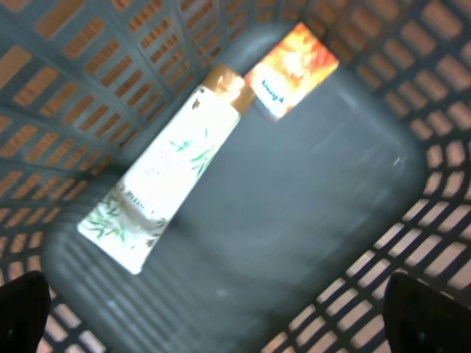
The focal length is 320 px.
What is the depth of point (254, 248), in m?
0.319
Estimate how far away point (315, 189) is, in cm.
31.8
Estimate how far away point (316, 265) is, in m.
0.314
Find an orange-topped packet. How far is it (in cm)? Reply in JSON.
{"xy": [298, 64], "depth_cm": 30.0}
